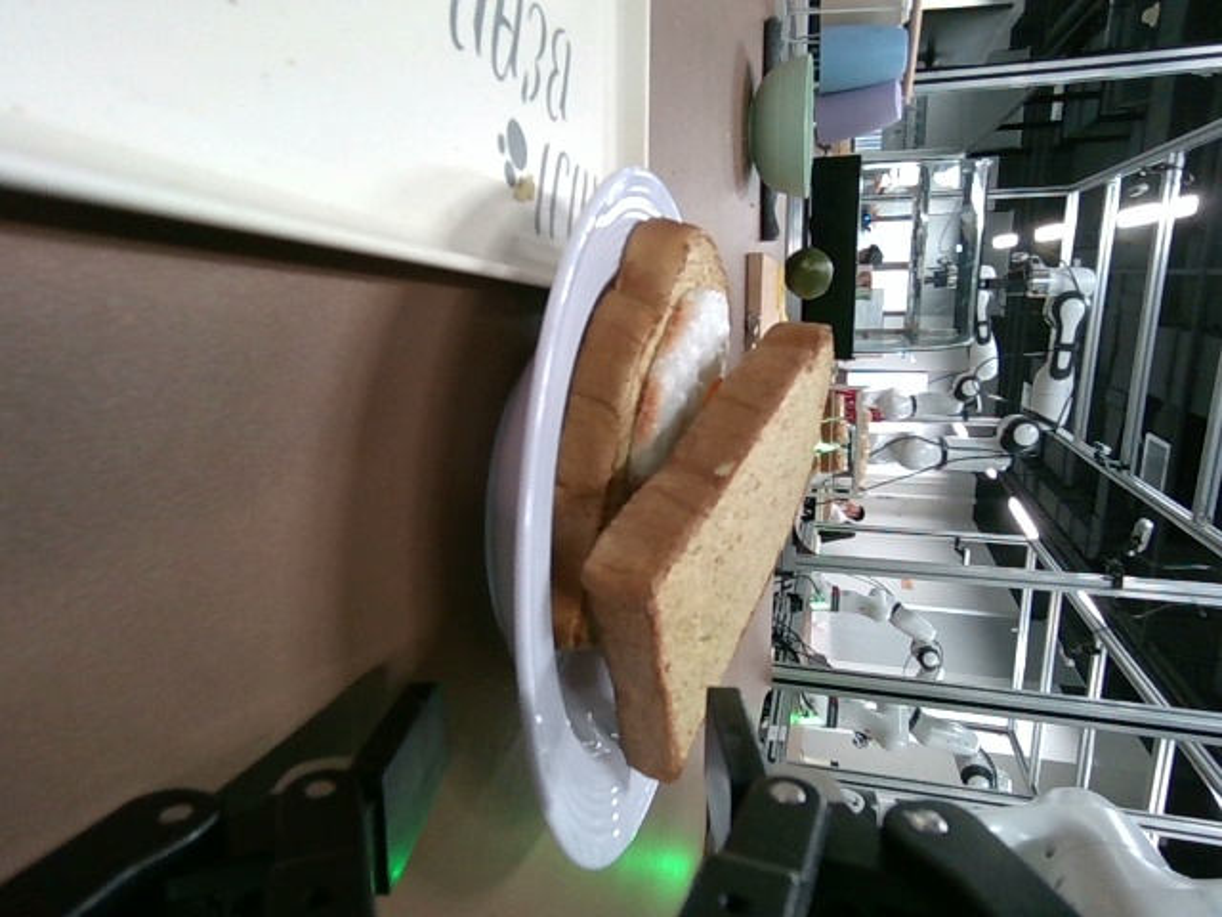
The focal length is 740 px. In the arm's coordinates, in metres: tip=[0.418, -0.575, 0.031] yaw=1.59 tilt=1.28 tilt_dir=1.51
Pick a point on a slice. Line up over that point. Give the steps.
Slice: pixel (676, 572)
Spot straight below the gripper: (551, 744)
Offset right in the image ≈ 0.032 m
Offset up in the image ≈ 0.031 m
Image right, in the arm's axes = (cos(yaw), sin(yaw)) = (cos(1.59), sin(1.59)) = (-0.019, 1.000)
Image up, in the arm's axes = (-sin(yaw), cos(yaw)) = (-1.000, -0.019)
Move = offset right · image right + offset up · image up = 0.032 · (-0.019, 1.000) + 0.031 · (-1.000, -0.019) = (-0.032, 0.031) m
Target = tip + move = (0.418, -0.575) + (-0.032, 0.031) = (0.386, -0.544) m
Distance to move = √((-0.032)² + 0.031²) = 0.045 m
Already lined up (within 0.02 m)? 0.045 ≥ 0.02, so no
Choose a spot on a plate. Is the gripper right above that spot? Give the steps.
Plate: pixel (596, 801)
Spot straight below the gripper: (551, 744)
Offset right in the image ≈ 0.041 m
Offset up in the image ≈ -0.042 m
Image right, in the arm's axes = (cos(yaw), sin(yaw)) = (cos(1.59), sin(1.59)) = (-0.019, 1.000)
Image up, in the arm's axes = (-sin(yaw), cos(yaw)) = (-1.000, -0.019)
Move = offset right · image right + offset up · image up = 0.041 · (-0.019, 1.000) + (-0.042) · (-1.000, -0.019) = (0.041, 0.042) m
Target = tip + move = (0.418, -0.575) + (0.041, 0.042) = (0.459, -0.533) m
Distance to move = √(0.041² + 0.042²) = 0.059 m
Lined up (within 0.02 m)? 0.059 ≥ 0.02, so no
